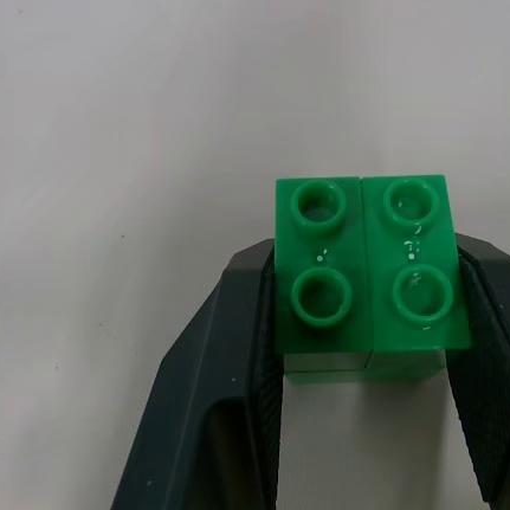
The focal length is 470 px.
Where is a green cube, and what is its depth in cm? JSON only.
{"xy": [370, 234], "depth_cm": 8.3}
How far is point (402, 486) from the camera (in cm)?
9.4
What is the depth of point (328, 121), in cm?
14.1
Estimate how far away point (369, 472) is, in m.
0.095
